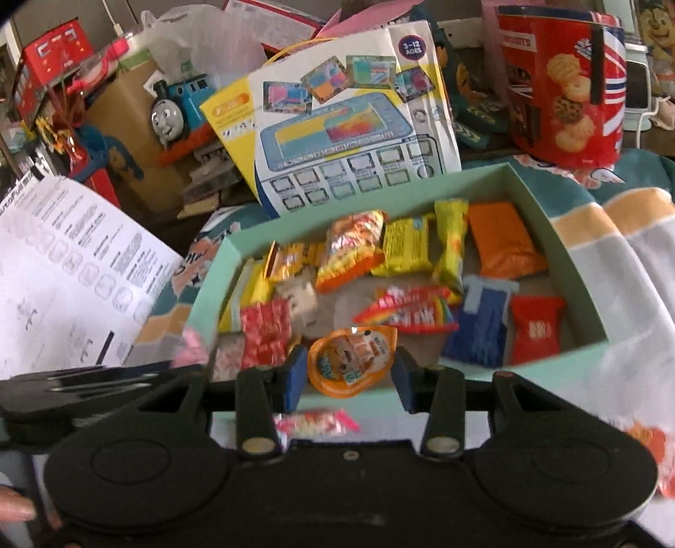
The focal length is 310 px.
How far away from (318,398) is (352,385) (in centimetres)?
8.5

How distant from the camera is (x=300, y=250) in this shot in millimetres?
384

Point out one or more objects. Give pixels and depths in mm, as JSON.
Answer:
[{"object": "orange jelly cup", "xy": [352, 358], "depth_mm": 142}, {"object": "red-and-pink candy", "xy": [314, 424], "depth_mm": 219}]

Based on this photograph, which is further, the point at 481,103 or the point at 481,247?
the point at 481,103

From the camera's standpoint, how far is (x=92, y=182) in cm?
59.5

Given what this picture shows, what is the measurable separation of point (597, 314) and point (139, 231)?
0.704 m

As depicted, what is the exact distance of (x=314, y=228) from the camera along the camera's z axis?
39.6cm

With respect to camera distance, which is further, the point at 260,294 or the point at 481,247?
the point at 260,294

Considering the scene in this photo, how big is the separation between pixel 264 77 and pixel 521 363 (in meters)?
0.410

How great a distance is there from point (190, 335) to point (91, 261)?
418 millimetres

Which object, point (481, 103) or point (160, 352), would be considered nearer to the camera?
point (160, 352)

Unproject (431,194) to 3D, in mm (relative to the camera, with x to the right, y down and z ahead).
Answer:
(96, -98, 350)

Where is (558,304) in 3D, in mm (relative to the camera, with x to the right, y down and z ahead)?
(175, 23, 221)

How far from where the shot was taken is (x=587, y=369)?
176mm

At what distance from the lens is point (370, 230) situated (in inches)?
13.71

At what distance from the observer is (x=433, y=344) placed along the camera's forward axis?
0.263 meters

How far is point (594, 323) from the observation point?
0.172 meters

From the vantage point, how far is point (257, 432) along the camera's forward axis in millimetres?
59
